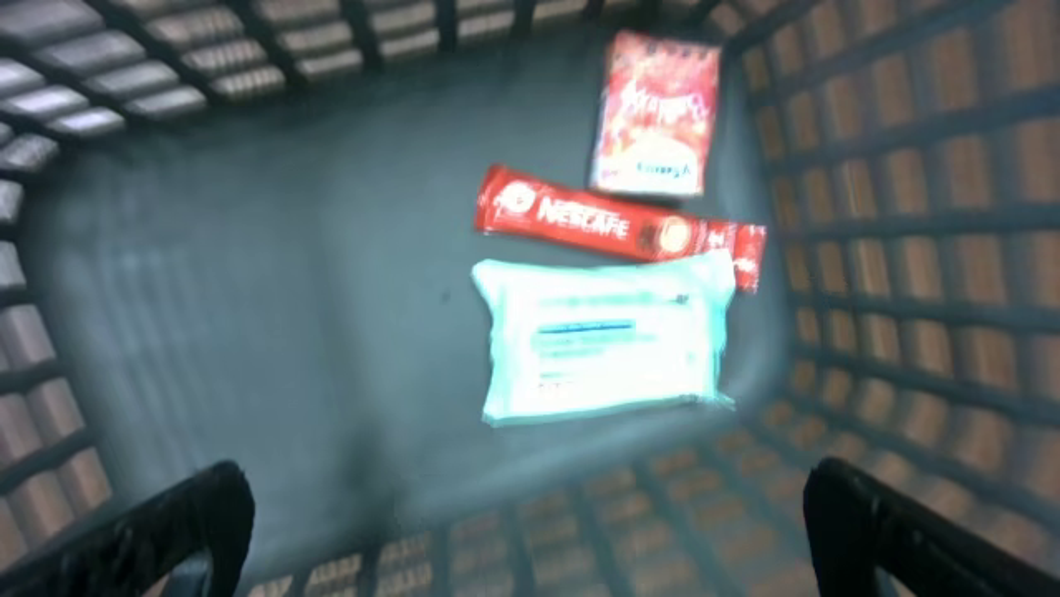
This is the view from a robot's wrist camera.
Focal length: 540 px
* **breadth of the red packet near (660, 92):** 5.7 cm
* **the pale green toilet tissue pack camera distance:** 28.3 cm
* **the red packet near (660, 92) depth (from camera):** 26.3 cm
